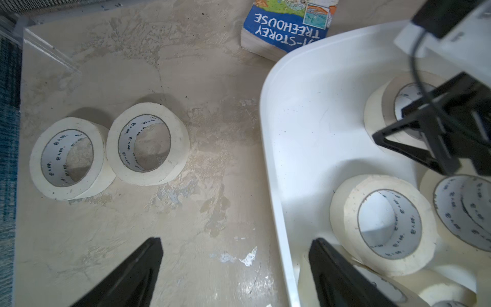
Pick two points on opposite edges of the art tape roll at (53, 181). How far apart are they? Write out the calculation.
Physical span ≈ 11.5 cm
Opposite edges: (63, 118), (76, 198)
Span in the image = sqrt((76 - 63)^2 + (198 - 118)^2) = 81 px
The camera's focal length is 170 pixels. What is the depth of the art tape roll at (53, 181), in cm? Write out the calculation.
Distance = focal length * physical span / span in the image = 170 * 11.5 / 81 = 24.1 cm
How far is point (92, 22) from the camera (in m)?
0.32
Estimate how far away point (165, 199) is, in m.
0.27
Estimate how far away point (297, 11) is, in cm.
27.8
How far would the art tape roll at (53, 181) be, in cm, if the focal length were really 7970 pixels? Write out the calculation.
Distance = focal length * physical span / span in the image = 7970 * 11.5 / 81 = 1131.5 cm
